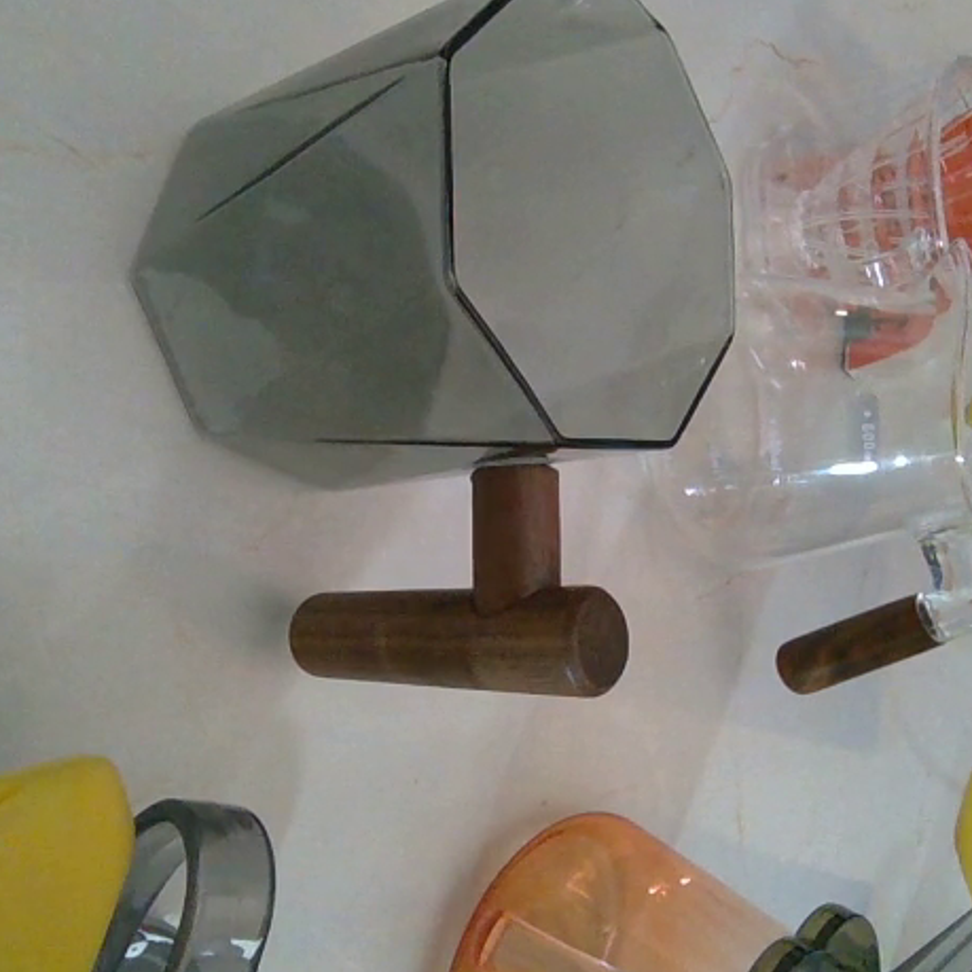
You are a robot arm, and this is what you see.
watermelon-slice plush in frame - No
